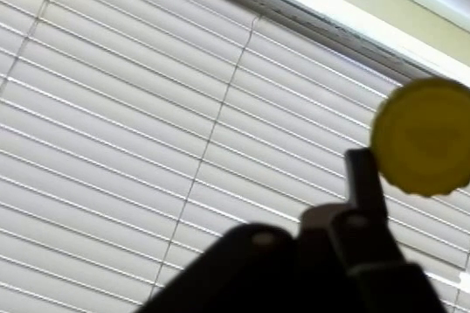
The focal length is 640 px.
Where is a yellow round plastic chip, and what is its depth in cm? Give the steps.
Position in the image: (432, 125)
Edges: (405, 84), (456, 187)
Span in pixels = √((456 - 405)² + (187 - 84)²) = 115 px
Real span ≈ 2.9 cm
Distance = focal length × real span / span in pixels = 640 × 2.9 / 115 = 16.1 cm
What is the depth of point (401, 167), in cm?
16.3
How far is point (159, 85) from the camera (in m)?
0.63
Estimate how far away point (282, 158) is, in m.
0.67
